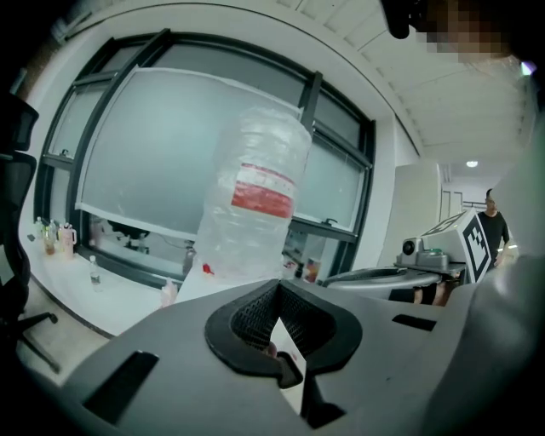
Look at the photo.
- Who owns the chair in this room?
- The photo cannot show that.
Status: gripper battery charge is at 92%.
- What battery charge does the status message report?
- 92%.
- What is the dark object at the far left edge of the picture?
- It is a black office chair.
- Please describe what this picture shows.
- The picture shows a wide-angle indoor view from above a gripper, with a large clear plastic container bearing a red and white label in front of a broad window, a windowsill holding several bottles, and a person standing in the background on the right.
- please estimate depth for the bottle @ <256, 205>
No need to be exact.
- 283 millimeters.
